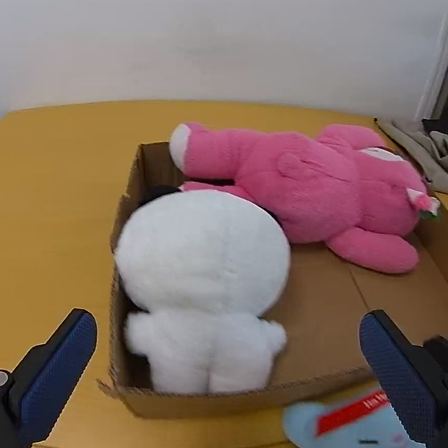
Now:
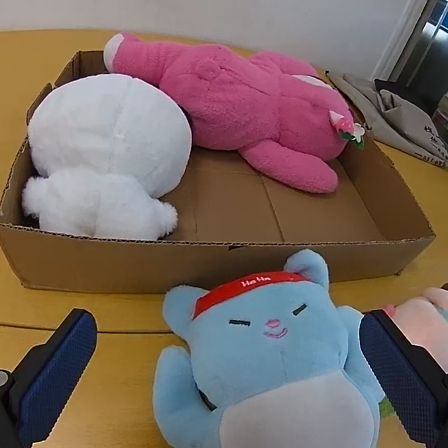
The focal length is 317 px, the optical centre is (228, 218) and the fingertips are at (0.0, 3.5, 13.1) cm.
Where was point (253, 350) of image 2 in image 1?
out of view
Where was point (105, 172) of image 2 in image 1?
[219, 314]
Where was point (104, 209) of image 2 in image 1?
[222, 348]
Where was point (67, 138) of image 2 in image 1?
[173, 281]
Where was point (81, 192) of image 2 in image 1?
[196, 336]
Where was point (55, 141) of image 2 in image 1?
[159, 283]
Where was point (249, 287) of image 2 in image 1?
[372, 408]
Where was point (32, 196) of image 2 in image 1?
[136, 335]
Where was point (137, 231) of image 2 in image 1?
[256, 362]
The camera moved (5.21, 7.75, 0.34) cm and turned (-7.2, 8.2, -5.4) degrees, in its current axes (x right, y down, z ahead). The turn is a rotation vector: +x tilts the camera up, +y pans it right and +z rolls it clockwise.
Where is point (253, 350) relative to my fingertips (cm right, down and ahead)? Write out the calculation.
Same point in image 1: out of view, so can't triangulate
Depth by eye ≈ 18.1 cm
Right of the camera ≈ 1.5 cm
Down from the camera ≈ 8.0 cm
Offset = (right, down, depth) - fingertips = (1.5, 8.0, 18.1) - (0.0, 3.5, 13.1) = (1.5, 4.5, 5.0) cm
Between the fingers? no
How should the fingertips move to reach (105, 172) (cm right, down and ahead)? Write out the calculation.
Same point in image 1: (219, 314)
Lens distortion: small
Without the rotation = (219, 314) rotated by (7.2, -8.2, 5.4) degrees = (167, 270)
Parallax in y = 270 - 172 = 98 px
Pixels from centre = 270 - 218 = 52 px
Depth = (focal length * move down - pixels from centre * move ahead) / parallax = (317 * 7.75 - 52 * 0.34) / 98 = (2456.75 - 17.68) / 98 = 2439.07 / 98 = 24.9 cm
Right of the camera ≈ -10.3 cm
Down from the camera ≈ -3.8 cm
Offset = (right, down, depth) - fingertips = (-10.3, -3.8, 24.9) - (0.0, 3.5, 13.1) = (-10.3, -7.3, 11.8) cm
Between the fingers? no
